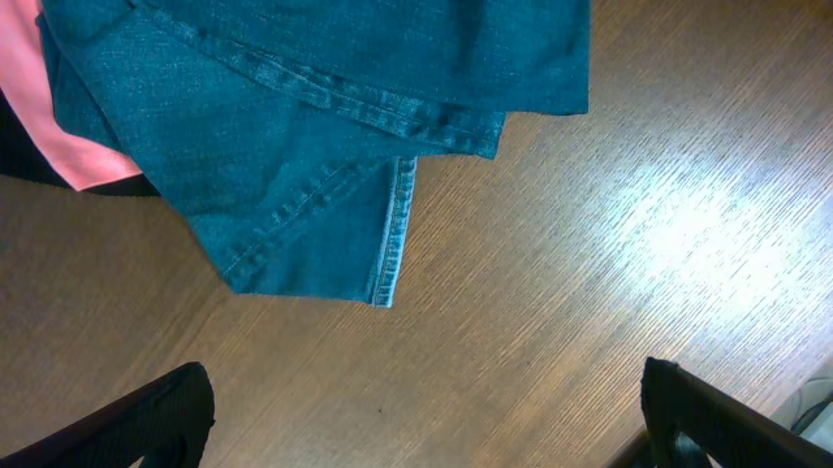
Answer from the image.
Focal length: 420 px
Query: how much to move the arm left or right and up or down so it lines up with the black garment at (24,164)
In centimeters, please. No need to be exact.
Result: 22 cm to the left; 1 cm up
Query: What's the remaining forward stroke to the pink garment at (91,167)? In centimeters, please. No need to be exact.
Result: 16 cm
Query: Find the left/right offset of the pink garment at (91,167) relative to the tips of the gripper. In centimeters, please. No need to be exact.
Result: 18 cm to the left
Query: Identify whether the denim hem at (392,251) is left or right of the gripper in the image.
Result: left
Query: how much further forward from the jaw tips to the denim hem at (392,251)
In centimeters, please. No need to be exact.
Result: 18 cm
